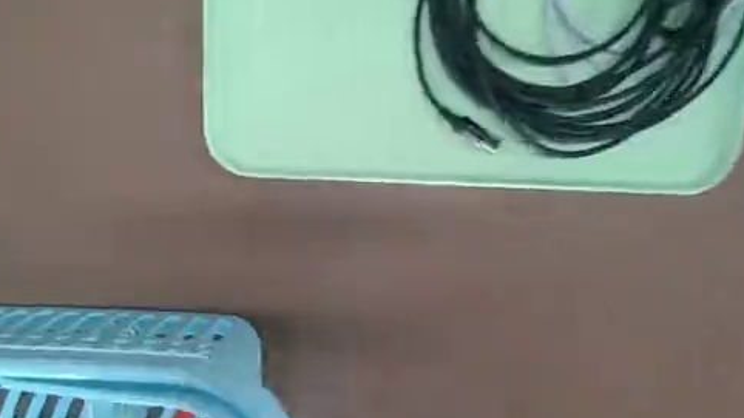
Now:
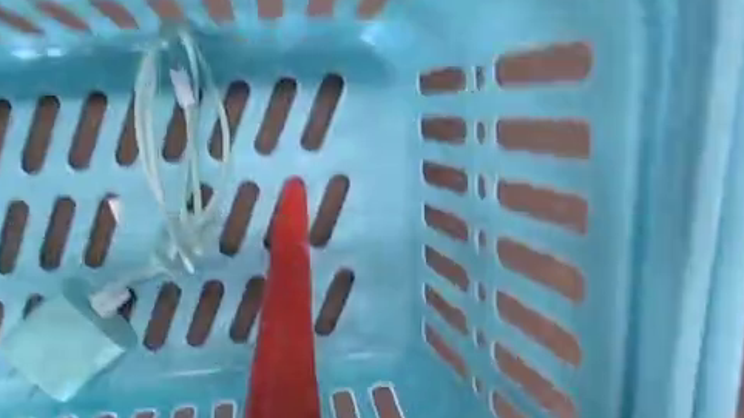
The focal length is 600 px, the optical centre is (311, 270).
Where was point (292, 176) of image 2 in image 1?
hidden
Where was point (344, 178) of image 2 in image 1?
hidden
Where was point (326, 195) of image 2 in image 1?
hidden
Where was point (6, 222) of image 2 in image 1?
[21, 397]
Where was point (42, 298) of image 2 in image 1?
out of view
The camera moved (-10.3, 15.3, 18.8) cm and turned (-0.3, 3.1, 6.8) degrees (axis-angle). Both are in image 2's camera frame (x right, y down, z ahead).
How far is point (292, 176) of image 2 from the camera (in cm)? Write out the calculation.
In image 1: hidden, so can't triangulate
Estimated depth ≈ 28.6 cm
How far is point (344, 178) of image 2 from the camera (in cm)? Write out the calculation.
In image 1: hidden, so can't triangulate
Estimated depth ≈ 28.8 cm
